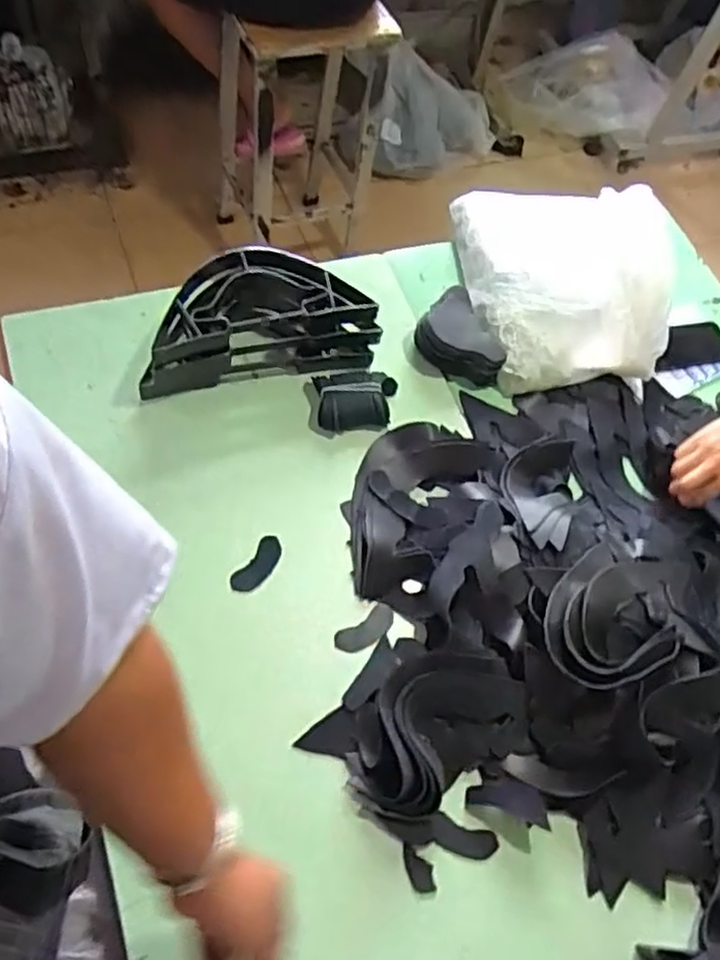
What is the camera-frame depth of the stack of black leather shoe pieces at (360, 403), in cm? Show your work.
Edges: (312, 384), (397, 384)
True span parallel to the image plane ≈ 10.8 cm
Span in pixels = 397 − 312 = 85 px
Focal length ≈ 700 px
Depth = focal length × true span ÷ span in pixels = 700 × 10.8 ÷ 85 = 88.9 cm
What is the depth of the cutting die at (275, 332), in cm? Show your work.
Edges: (153, 340), (378, 308)
True span parallel to the image plane ≈ 28.1 cm
Span in pixels = √((378 − 153)² + (340 − 308)²) = 227 px
Depth = focal length × true span ÷ span in pixels = 700 × 28.1 ÷ 227 = 86.7 cm
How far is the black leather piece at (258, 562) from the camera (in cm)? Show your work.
Edges: (278, 537), (234, 591)
True span parallel to the image plane ≈ 7.9 cm
Span in pixels = √((278 − 234)² + (591 − 537)²) = 70 px
Depth = focal length × true span ÷ span in pixels = 700 × 7.9 ÷ 70 = 79.0 cm
